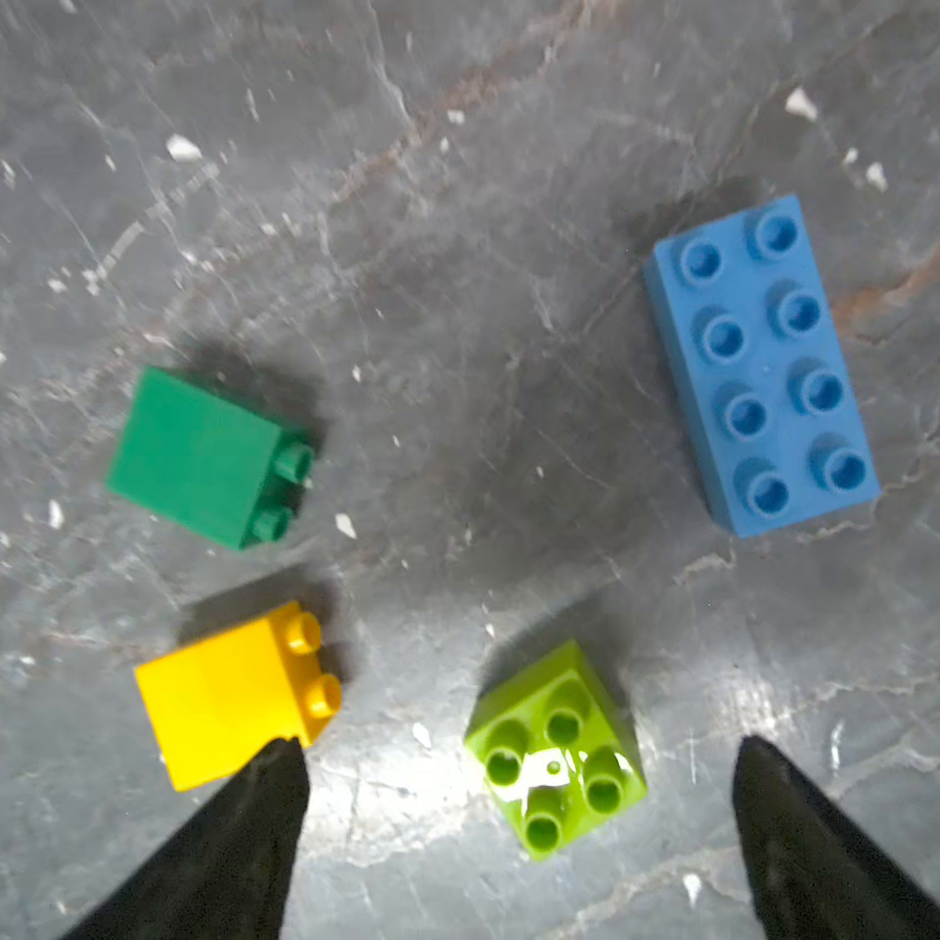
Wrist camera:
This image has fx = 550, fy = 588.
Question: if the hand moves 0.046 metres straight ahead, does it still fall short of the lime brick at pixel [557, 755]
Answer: no

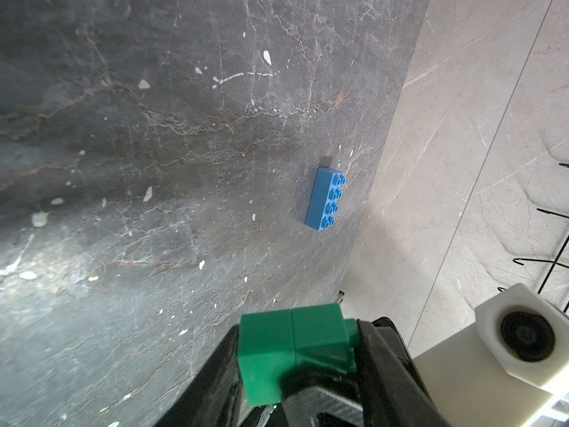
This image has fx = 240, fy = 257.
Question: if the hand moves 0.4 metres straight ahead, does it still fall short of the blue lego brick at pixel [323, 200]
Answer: no

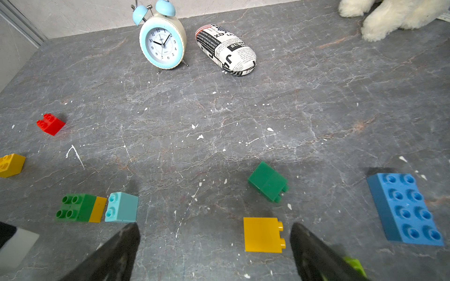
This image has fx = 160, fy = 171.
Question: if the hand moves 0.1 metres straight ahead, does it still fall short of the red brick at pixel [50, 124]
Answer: yes

